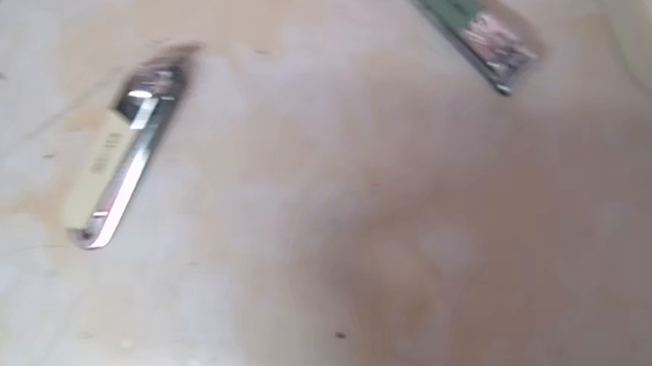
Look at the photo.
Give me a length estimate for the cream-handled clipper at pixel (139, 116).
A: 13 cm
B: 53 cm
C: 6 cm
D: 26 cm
C: 6 cm
